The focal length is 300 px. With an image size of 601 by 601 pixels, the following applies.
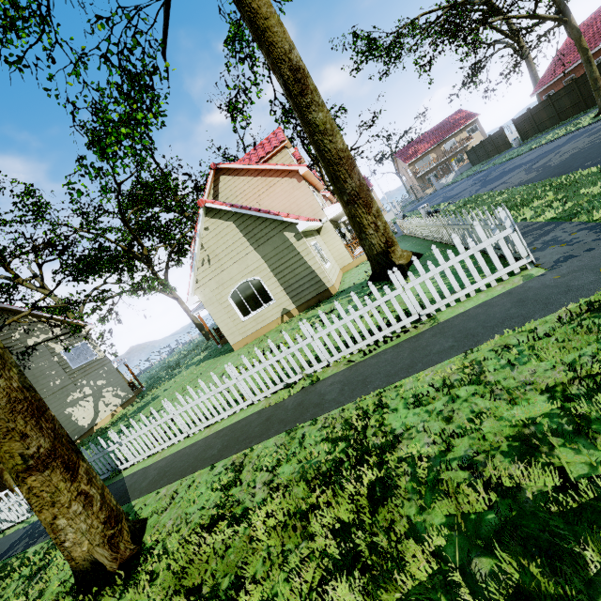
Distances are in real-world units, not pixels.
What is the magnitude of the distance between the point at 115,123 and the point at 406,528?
49.8 ft

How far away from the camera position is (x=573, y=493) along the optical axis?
1930mm

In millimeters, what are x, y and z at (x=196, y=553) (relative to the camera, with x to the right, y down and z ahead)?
(-1169, 2852, 3387)

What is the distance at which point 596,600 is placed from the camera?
154cm

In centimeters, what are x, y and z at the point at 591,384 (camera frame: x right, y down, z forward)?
(249, 72, 257)

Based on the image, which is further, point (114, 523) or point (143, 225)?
point (143, 225)

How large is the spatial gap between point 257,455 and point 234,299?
34.4 feet

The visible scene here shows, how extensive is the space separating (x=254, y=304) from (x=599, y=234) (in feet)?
38.9

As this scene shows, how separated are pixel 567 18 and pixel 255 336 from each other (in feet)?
78.5

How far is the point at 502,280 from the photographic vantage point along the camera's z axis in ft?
17.1

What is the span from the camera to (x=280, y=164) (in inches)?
669

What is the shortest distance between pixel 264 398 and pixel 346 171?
688 centimetres

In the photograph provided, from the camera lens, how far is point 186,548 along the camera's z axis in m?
3.60

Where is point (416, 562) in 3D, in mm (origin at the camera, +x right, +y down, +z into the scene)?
(826, 1863, 2141)

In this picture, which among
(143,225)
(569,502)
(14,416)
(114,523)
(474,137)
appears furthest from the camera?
(474,137)

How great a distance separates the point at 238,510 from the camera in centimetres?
376

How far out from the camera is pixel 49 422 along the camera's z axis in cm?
417

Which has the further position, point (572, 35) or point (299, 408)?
point (572, 35)

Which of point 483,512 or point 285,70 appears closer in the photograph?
point 483,512

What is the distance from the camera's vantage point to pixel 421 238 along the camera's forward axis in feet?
45.7

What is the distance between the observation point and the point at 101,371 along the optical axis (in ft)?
68.9

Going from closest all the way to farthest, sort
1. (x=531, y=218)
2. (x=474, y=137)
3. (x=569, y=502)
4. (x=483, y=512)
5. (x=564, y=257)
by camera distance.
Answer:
(x=569, y=502)
(x=483, y=512)
(x=564, y=257)
(x=531, y=218)
(x=474, y=137)

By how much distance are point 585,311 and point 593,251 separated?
6.01 feet
